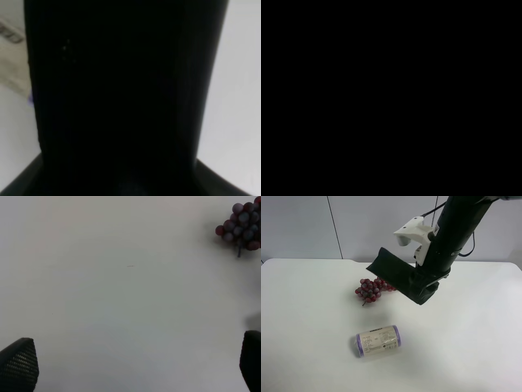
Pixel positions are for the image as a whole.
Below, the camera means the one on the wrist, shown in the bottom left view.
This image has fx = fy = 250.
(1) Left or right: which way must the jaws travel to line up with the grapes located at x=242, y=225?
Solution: right
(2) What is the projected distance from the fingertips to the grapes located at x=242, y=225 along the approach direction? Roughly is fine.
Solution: roughly 35 cm
